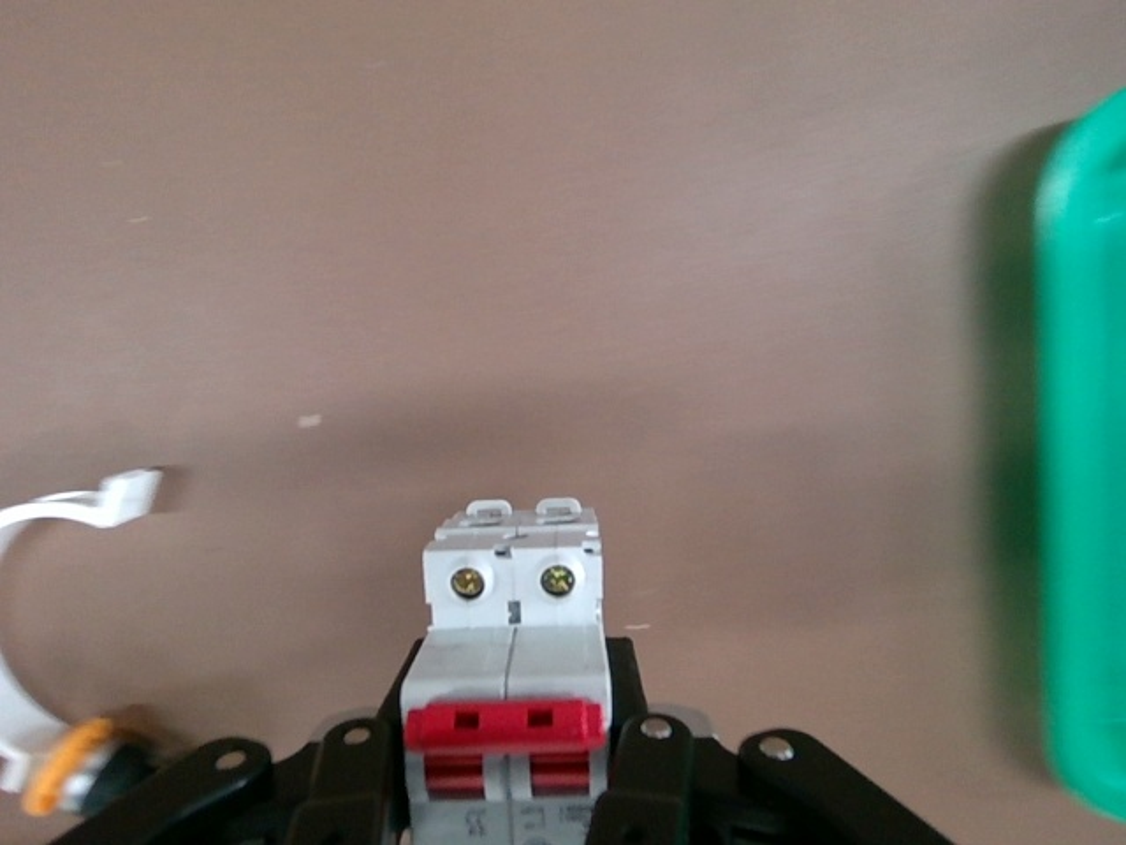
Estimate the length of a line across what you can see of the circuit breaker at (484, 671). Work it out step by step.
Actual size ≈ 3.7 cm
Opposite edges: (407, 671), (609, 671)
Apparent size = 609 − 407 = 202 px
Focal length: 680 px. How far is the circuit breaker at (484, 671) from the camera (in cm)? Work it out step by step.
Depth = focal length × actual size / apparent size = 680 × 3.7 / 202 = 12.5 cm
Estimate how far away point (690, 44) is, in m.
0.25
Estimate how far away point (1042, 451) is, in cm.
26.0
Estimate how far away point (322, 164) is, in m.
0.26
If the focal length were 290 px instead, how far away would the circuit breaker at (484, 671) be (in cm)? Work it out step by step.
Depth = focal length × actual size / apparent size = 290 × 3.7 / 202 = 5.3 cm
